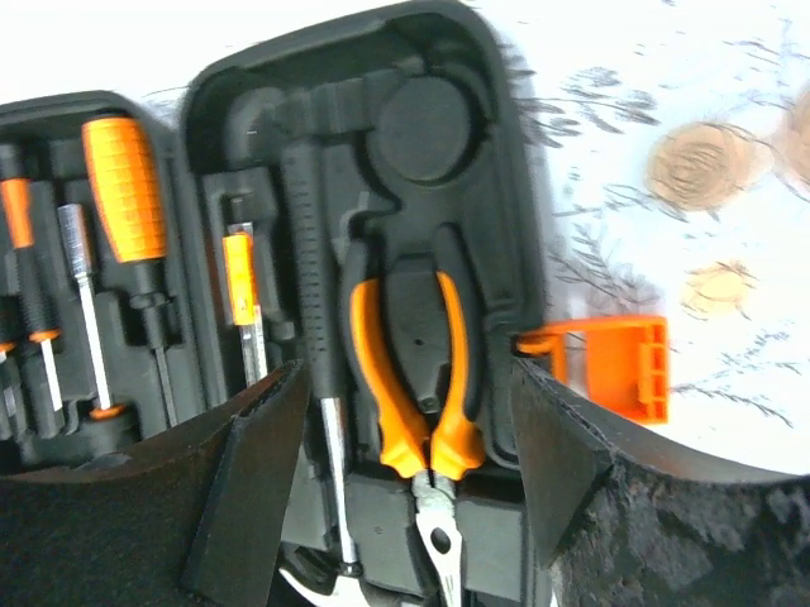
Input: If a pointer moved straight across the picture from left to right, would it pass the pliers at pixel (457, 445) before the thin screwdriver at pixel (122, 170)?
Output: no
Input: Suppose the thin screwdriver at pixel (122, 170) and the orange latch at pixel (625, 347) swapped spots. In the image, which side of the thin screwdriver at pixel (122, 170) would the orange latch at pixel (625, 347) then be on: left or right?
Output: left
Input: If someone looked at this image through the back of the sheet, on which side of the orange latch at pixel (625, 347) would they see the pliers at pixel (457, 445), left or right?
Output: right
